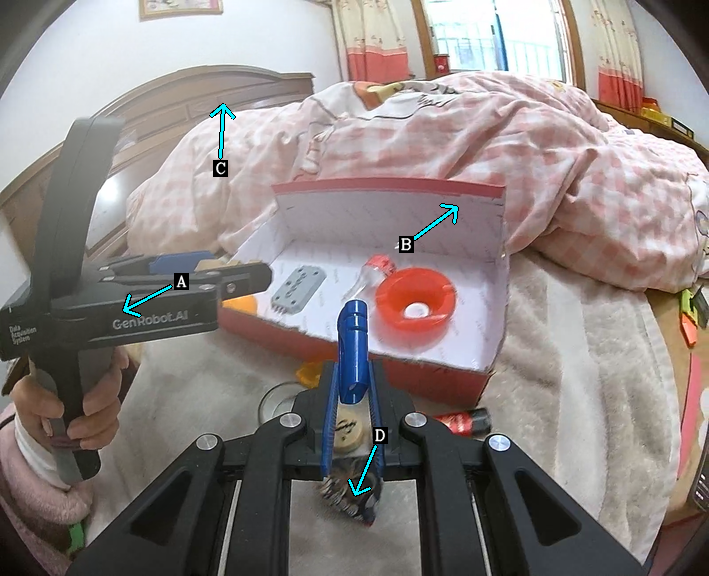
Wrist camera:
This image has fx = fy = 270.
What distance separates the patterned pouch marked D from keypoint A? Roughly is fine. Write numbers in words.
Fifteen centimetres.
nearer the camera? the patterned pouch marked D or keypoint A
Keypoint A.
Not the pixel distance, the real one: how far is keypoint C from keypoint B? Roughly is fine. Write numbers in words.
One hundred forty-six centimetres.
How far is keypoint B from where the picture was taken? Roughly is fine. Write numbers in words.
Twenty-four centimetres.
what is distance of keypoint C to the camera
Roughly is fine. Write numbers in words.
One hundred five centimetres.
